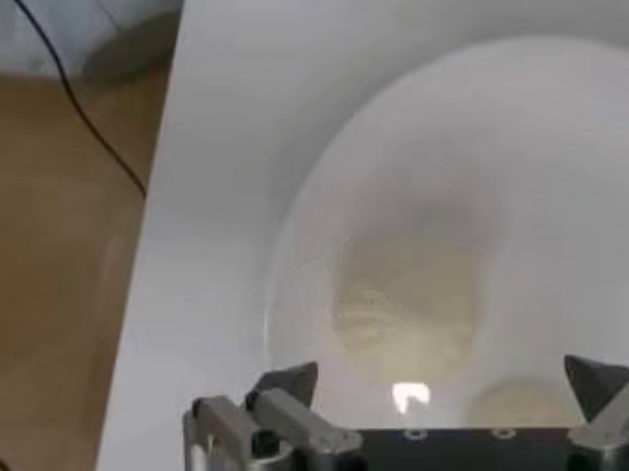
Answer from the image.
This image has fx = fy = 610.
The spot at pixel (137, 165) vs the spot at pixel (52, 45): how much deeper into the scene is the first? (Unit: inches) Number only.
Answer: 8.5
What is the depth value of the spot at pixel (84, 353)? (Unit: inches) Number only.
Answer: 43.2
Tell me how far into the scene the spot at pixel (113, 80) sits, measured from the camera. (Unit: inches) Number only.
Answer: 41.7
